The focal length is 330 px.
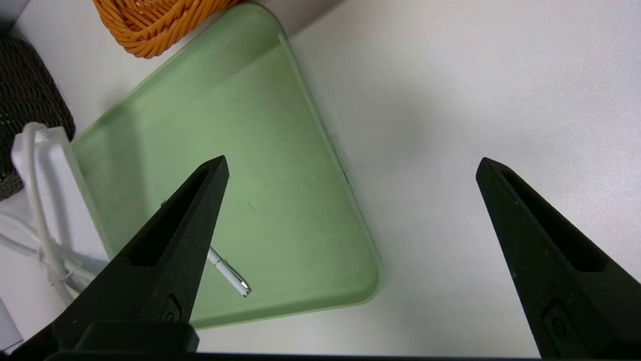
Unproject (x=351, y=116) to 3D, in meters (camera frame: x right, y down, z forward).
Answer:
(0.022, -0.052, 0.256)

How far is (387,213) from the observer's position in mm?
263

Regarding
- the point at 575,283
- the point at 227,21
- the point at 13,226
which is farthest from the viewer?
the point at 13,226

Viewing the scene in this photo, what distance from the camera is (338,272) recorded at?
293 millimetres

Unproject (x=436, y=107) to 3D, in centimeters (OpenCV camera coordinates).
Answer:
(8.0, -5.3, 22.8)

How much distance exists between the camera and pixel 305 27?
0.832ft

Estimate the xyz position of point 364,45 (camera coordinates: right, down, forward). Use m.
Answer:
(0.031, -0.101, 0.239)

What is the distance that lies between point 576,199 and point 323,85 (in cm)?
19.2

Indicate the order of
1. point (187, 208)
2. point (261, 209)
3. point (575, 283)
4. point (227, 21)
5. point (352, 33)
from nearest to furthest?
point (575, 283)
point (187, 208)
point (352, 33)
point (227, 21)
point (261, 209)

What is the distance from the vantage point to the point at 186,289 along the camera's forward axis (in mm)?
83

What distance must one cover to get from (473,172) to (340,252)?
0.422ft

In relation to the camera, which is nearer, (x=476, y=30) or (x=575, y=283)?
(x=575, y=283)

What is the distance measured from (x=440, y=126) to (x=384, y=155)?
0.046 m

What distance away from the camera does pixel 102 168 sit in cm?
39.8

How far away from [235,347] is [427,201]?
28.8 cm

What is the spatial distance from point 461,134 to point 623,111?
0.088 m

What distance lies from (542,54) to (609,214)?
0.357 ft

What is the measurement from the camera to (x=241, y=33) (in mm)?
275

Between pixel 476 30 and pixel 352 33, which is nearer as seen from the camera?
pixel 476 30

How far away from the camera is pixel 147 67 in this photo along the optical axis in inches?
13.10

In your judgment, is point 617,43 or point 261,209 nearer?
point 617,43

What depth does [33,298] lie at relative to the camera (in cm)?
57.8

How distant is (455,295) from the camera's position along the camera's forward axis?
0.839 feet
